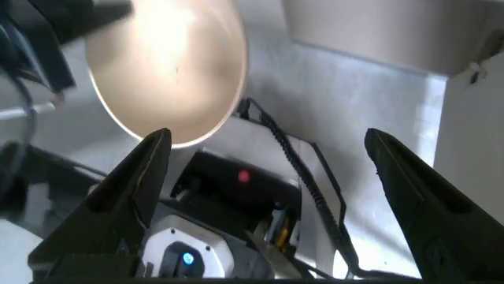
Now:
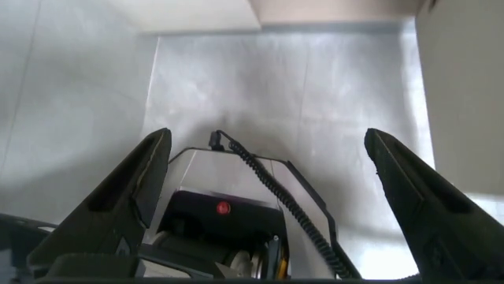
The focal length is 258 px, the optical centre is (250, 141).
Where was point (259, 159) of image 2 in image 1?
[288, 137]
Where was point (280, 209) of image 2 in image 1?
[299, 187]
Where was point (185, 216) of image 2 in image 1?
[203, 176]
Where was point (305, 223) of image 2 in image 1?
[321, 205]
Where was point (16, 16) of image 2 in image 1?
out of view
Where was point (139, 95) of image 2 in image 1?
hidden
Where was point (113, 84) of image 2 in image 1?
hidden
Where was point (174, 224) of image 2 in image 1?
[190, 180]
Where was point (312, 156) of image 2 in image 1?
[327, 137]
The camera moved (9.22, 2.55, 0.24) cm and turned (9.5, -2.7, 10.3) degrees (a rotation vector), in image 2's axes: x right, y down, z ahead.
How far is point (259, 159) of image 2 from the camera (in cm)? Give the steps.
Match in image 1: (288, 137)
Lens distortion: small
With the camera's turn undone = (288, 137) rotated by (-9.5, 2.7, -10.3) degrees = (303, 172)
Parallax in x = 303 - 259 = 44 px
Pixels from centre = 303 - 250 = 53 px
Depth = (focal length * move right - pixels from centre * move ahead) / parallax = (258 * 9.22 - 53 * 0.24) / 44 = (2378.76 - 12.72) / 44 = 2366.04 / 44 = 53.8 cm
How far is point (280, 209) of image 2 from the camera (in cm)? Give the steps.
Match in image 1: (299, 187)
Lens distortion: small
With the camera's turn undone = (299, 187) rotated by (-9.5, 2.7, -10.3) degrees = (326, 222)
Parallax in x = 326 - 280 = 46 px
Pixels from centre = 326 - 250 = 76 px
Depth = (focal length * move right - pixels from centre * move ahead) / parallax = (258 * 9.22 - 76 * 0.24) / 46 = (2378.76 - 18.24) / 46 = 2360.52 / 46 = 51.3 cm
